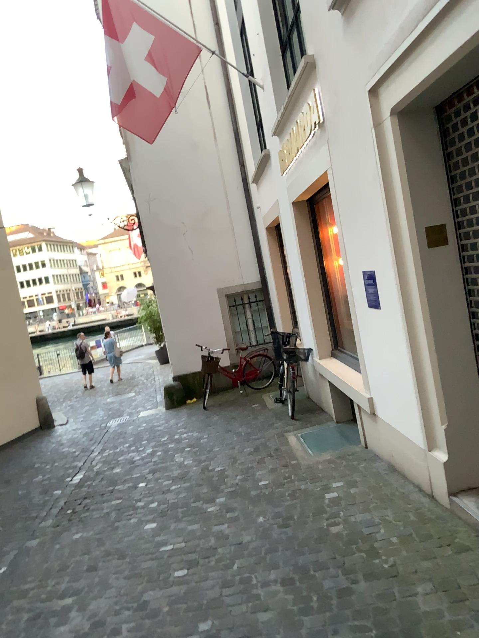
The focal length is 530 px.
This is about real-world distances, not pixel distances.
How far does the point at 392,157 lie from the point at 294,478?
2702 millimetres

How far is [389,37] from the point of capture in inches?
105

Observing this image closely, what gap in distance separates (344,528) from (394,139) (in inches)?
92.4

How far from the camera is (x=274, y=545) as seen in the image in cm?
326

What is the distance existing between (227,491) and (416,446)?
68.9 inches

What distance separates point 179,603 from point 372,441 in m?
2.33

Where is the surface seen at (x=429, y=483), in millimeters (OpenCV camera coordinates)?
(1205, 1085, 3371)

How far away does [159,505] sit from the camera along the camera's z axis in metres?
4.55

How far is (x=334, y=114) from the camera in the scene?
3.91 m

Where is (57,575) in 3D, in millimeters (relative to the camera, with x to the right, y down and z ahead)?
(-1221, 1781, 3600)

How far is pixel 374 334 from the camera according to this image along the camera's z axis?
4.05 m

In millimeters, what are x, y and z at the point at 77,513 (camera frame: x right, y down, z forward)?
(-1457, 1824, 4828)

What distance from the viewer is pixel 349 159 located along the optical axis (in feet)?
12.2

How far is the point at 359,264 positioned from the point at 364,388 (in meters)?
1.14

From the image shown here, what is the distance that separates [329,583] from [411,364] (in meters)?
1.38

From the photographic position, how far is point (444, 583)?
97.4 inches

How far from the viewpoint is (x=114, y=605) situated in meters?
3.01

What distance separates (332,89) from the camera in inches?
153
